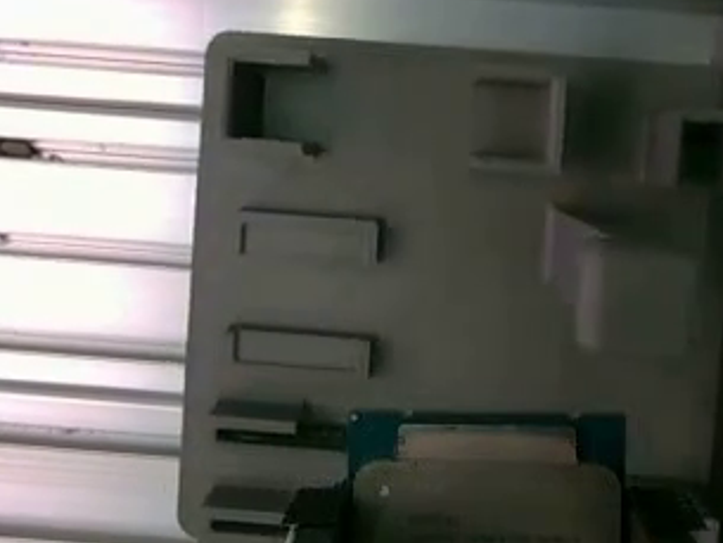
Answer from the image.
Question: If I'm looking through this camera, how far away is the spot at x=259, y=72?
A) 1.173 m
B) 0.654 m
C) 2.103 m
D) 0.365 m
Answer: D) 0.365 m

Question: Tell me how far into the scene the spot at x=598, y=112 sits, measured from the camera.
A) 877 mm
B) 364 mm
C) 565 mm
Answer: B) 364 mm

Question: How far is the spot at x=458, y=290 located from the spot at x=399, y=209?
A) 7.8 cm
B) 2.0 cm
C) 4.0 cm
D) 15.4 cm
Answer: C) 4.0 cm

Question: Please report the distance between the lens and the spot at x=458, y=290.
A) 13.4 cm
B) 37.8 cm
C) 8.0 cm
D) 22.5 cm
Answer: B) 37.8 cm

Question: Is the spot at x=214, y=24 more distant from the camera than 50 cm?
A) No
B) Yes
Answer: A) No

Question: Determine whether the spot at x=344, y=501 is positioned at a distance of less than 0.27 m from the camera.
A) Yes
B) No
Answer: A) Yes

